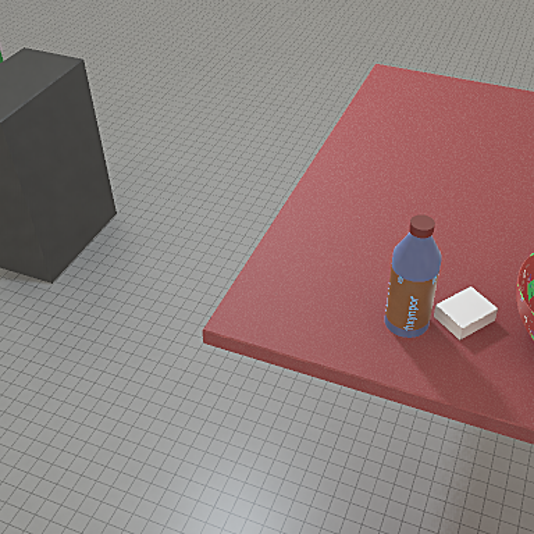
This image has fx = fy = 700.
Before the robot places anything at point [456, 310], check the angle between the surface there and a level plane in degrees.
1°.
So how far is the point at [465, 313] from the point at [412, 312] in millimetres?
85 mm.
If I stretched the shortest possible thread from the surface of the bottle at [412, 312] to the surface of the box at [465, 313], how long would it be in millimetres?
9 mm.
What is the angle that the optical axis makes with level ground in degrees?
43°.
